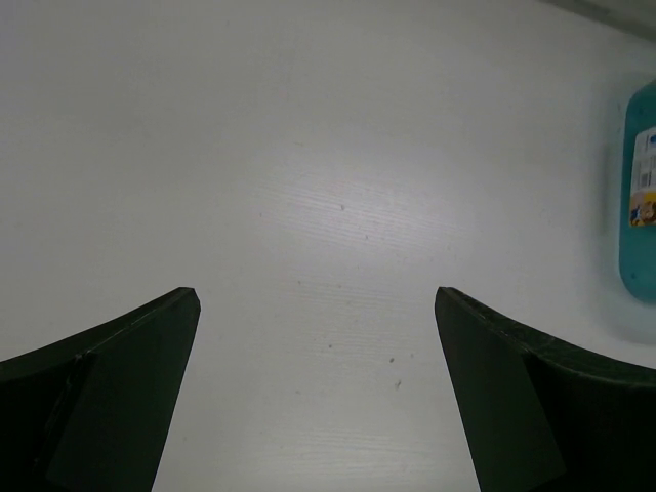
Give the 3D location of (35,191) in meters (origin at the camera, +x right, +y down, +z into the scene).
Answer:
(-0.267, -0.055, 0.358)

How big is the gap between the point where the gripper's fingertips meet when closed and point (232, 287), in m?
0.26

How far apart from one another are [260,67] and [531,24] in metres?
0.37

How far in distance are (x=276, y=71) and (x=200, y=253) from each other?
209mm

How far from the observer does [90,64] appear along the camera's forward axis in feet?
1.25

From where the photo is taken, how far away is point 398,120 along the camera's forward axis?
1.499ft

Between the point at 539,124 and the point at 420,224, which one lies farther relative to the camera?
the point at 539,124

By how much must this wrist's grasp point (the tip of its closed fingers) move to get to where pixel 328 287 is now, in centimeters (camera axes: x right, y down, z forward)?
(0.3, 2.1, 26.8)

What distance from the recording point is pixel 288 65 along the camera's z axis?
0.43 meters

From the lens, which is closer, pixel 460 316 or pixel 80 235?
pixel 460 316

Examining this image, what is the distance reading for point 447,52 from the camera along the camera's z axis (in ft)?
1.59

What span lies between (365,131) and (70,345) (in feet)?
1.31

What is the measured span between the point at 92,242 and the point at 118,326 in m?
0.31

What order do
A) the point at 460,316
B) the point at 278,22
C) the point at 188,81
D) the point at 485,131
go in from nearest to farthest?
the point at 460,316, the point at 188,81, the point at 278,22, the point at 485,131

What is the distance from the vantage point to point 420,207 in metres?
0.45

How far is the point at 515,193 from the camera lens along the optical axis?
0.49 meters

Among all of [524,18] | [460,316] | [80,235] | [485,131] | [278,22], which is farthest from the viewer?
[524,18]

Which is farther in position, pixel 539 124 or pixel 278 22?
pixel 539 124

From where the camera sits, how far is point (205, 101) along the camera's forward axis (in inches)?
15.88

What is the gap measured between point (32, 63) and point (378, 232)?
0.37 meters

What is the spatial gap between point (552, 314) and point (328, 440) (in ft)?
1.01

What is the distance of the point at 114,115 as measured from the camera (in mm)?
380

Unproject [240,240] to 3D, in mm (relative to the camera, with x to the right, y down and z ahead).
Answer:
(-90, -11, 399)

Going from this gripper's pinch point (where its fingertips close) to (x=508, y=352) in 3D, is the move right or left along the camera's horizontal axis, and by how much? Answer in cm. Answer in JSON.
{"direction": "right", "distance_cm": 4.7}

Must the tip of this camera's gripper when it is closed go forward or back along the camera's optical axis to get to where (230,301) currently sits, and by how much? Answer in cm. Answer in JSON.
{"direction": "forward", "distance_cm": 24.2}

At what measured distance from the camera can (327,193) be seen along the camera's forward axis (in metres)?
0.43

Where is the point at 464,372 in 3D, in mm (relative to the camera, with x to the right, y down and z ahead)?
(41, 37, 123)
